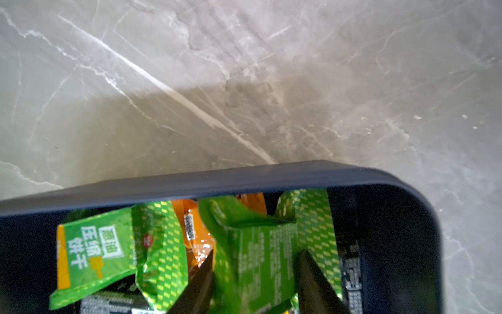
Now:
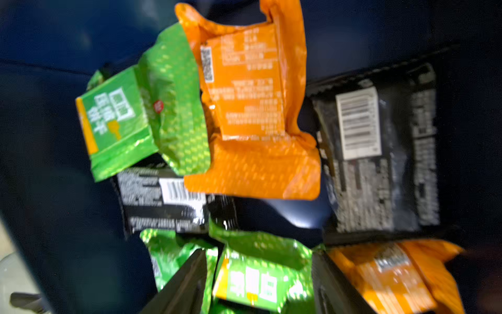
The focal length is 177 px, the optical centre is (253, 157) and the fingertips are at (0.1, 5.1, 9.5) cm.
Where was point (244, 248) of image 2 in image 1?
out of view
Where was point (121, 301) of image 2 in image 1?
out of view
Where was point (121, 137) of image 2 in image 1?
[103, 276]
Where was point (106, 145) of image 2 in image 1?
[82, 282]
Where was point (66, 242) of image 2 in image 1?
out of view
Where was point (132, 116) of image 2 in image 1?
[120, 256]
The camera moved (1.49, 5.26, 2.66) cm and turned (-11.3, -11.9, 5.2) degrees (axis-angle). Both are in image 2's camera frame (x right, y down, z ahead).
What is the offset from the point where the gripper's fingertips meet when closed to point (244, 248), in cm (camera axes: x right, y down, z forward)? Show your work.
Match in image 1: out of view, so can't triangulate
Depth by eye ≈ 9.9 cm
Right of the camera ≈ -0.5 cm
Down from the camera ≈ 4.7 cm
From the fingertips = (right, down, depth) − fingertips = (-0.5, 4.7, 9.9) − (0.1, 5.1, 9.5) = (-0.6, -0.4, 0.4) cm
Would the fingertips close on that exact spot? yes
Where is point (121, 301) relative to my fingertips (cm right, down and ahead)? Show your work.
Match in image 1: out of view, so can't triangulate
Depth by eye ≈ 11.2 cm
Right of the camera ≈ -8.5 cm
Down from the camera ≈ 8.5 cm
From the fingertips = (right, down, depth) − fingertips = (-8.5, 8.5, 11.2) − (0.1, 5.1, 9.5) = (-8.6, 3.4, 1.7) cm
Would the fingertips close on that exact spot? no
